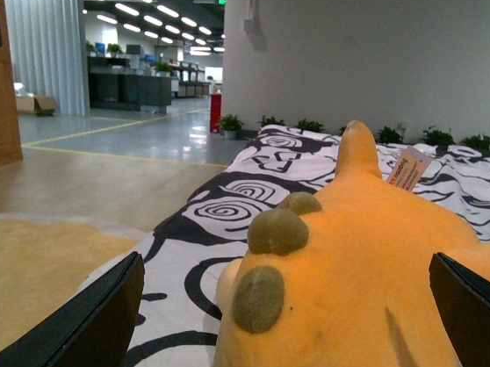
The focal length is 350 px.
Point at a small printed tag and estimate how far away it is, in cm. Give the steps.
Position in the image: (412, 163)
Edges: (397, 162), (420, 177)
Span in the image = √((420 − 397)² + (177 − 162)²) = 27 px
Physical span ≈ 2.0 cm
Distance from the camera = focal length × physical span ÷ span in the image = 350 × 2.0 ÷ 27 = 25.9 cm
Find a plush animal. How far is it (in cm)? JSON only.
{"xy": [327, 304], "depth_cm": 12.3}
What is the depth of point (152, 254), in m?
0.344
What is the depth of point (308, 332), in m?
0.115
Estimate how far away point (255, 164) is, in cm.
84.8
